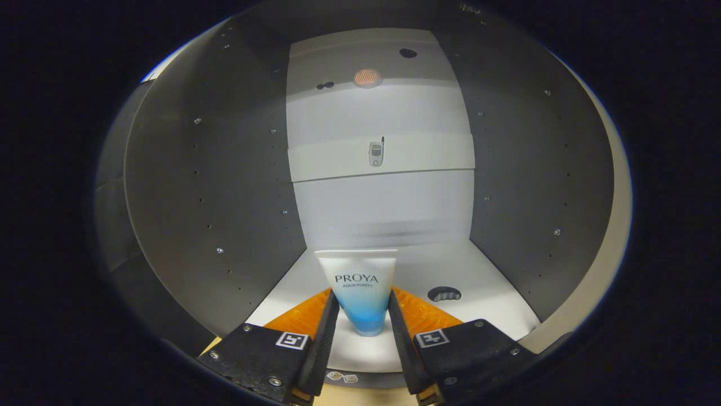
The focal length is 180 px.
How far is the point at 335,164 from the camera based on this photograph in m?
0.311

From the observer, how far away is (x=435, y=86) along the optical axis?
0.255m

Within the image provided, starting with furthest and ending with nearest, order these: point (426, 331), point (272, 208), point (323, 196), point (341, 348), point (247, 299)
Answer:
1. point (323, 196)
2. point (272, 208)
3. point (247, 299)
4. point (341, 348)
5. point (426, 331)

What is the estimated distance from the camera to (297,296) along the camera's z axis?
219 mm

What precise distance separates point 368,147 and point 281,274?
0.283 metres

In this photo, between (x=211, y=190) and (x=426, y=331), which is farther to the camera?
(x=211, y=190)

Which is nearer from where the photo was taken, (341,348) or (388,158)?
(341,348)

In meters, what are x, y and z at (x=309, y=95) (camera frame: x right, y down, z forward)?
(-0.109, -0.259, 0.282)

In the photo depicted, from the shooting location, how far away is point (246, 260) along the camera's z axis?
19.1cm

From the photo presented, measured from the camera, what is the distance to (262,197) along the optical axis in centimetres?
24.0

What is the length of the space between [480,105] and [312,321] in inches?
14.21

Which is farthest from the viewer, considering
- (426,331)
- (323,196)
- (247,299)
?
(323,196)

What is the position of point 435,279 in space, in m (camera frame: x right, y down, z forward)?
(0.102, 0.116, 0.238)

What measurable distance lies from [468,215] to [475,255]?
8.8 centimetres

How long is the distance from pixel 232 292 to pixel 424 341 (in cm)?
20.5

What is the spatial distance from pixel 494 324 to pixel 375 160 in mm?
326

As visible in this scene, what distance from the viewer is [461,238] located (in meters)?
0.333

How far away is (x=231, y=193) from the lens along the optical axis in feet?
0.580

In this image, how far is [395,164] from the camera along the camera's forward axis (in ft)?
0.988

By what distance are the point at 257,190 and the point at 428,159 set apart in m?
0.278

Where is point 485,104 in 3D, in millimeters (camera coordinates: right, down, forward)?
(183, -183, 188)

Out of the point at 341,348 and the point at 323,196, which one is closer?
the point at 341,348

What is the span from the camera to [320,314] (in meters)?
0.095
